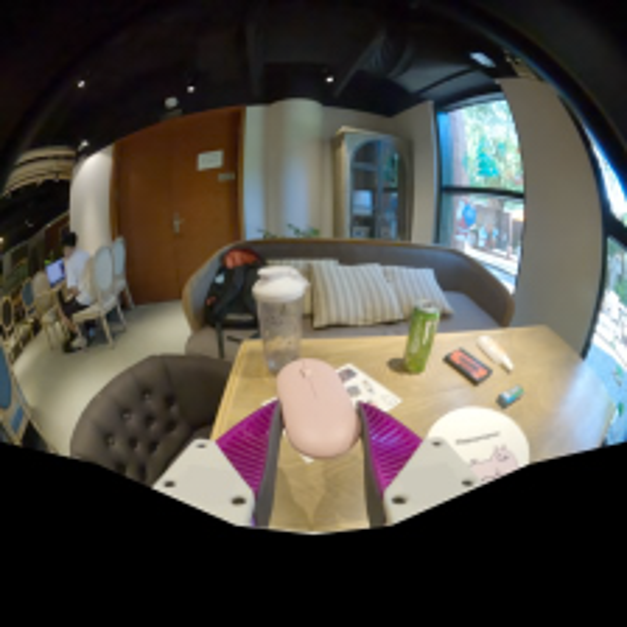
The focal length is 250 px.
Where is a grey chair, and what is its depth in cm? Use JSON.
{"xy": [141, 415], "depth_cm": 48.2}
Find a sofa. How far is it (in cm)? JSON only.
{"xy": [345, 253], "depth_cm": 151.6}
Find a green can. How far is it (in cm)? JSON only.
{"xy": [421, 337], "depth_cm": 45.7}
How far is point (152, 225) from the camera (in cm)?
248.2
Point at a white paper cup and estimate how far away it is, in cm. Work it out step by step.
Position in the image: (281, 303)
Edge pixels: (258, 320), (300, 320)
Apparent size = 300 - 258 = 42 px
Physical size ≈ 7.7 cm
Distance = focal length × physical size / apparent size = 250 × 7.7 / 42 = 45.8 cm
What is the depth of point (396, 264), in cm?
151.2
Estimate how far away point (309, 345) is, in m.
0.599
